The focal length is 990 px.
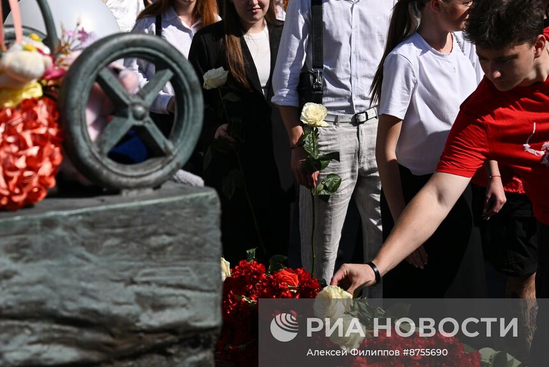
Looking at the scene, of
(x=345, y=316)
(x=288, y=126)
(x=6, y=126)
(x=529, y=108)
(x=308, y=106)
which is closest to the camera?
(x=6, y=126)

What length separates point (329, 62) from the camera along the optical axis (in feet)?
14.8

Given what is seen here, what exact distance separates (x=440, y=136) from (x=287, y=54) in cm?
97

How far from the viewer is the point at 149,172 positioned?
69.2 inches

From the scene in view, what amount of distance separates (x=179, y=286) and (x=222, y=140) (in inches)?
98.5

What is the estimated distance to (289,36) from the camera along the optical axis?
4.46m

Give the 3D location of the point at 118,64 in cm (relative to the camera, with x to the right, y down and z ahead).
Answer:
(-31, -23, 192)

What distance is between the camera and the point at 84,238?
1666mm

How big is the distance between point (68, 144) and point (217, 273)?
15.0 inches

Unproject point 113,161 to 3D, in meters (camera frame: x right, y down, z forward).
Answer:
(-0.29, -0.04, 1.75)

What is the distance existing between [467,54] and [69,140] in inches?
108

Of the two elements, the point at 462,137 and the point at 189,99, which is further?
the point at 462,137

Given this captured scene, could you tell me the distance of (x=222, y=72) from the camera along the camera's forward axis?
415 centimetres

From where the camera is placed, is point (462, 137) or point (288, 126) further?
point (288, 126)

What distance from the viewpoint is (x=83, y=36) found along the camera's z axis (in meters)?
1.98

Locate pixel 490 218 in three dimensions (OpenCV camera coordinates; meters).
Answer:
(0.91, 0.15, 4.20)

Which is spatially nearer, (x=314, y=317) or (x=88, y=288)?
(x=88, y=288)

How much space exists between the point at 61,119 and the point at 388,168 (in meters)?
2.17

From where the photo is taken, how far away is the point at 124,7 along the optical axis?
582 cm

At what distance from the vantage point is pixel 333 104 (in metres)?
4.50

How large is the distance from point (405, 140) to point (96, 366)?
7.43ft

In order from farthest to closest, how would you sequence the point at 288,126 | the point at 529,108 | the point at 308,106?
1. the point at 288,126
2. the point at 308,106
3. the point at 529,108

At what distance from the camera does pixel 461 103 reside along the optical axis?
3.50m
